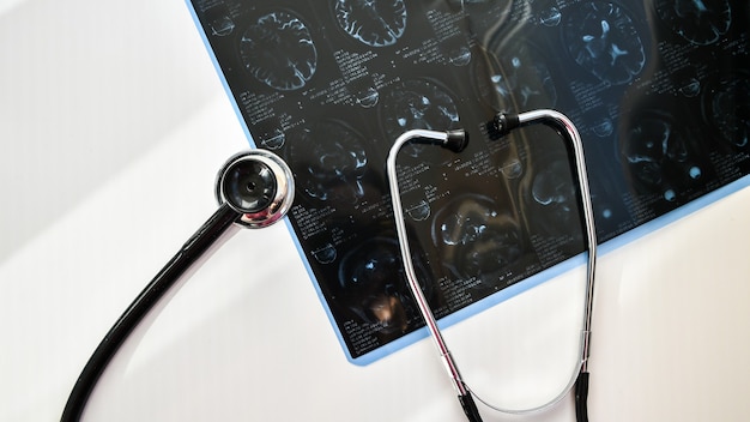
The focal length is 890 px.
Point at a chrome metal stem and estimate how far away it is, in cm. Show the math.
Position in the image: (407, 254)
Endpoints: (398, 137), (460, 393)
Apparent size = √((460 − 398)² + (393 − 137)²) = 263 px
Real size ≈ 15.4 cm
Distance from the camera = focal length × real size / apparent size = 890 × 15.4 / 263 = 52.1 cm
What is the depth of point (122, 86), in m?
0.547
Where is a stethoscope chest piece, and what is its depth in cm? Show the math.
Position in the image: (255, 187)
Endpoints: (227, 162), (285, 213)
Apparent size = √((285 − 227)² + (213 − 162)²) = 77 px
Real size ≈ 4.4 cm
Distance from the camera = focal length × real size / apparent size = 890 × 4.4 / 77 = 50.9 cm
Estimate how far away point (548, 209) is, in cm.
55.7
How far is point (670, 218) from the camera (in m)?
0.565
